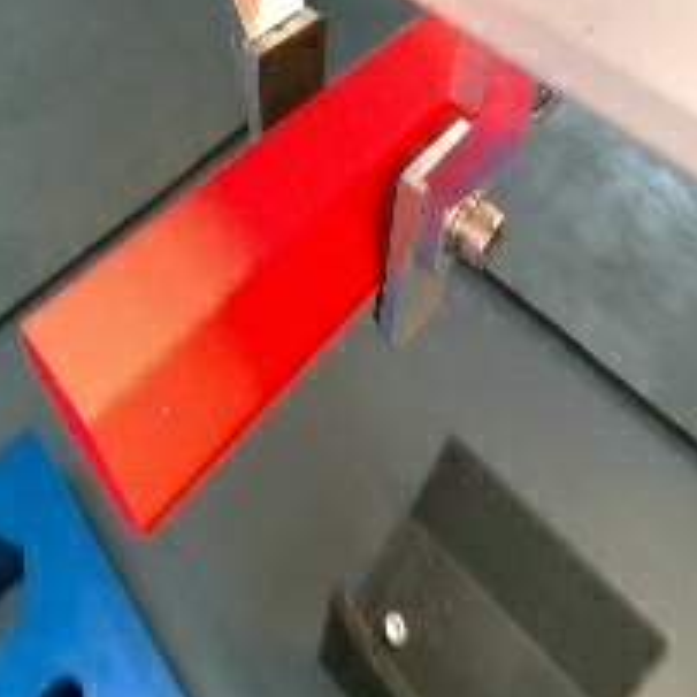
[request] Who's farther from the camera here, pixel column 170, row 522 or pixel column 560, row 429?
[reply] pixel column 560, row 429
[request] How far from the camera would you say pixel column 571, row 395 is?
[reply] roughly 356 millimeters
[request] in the picture how much farther away pixel column 181, row 250 is than pixel column 681, row 1
[reply] roughly 46 millimeters
[request] Compare the depth of pixel column 567, row 508 and pixel column 208, row 36. Which is farther?
[reply] pixel column 208, row 36
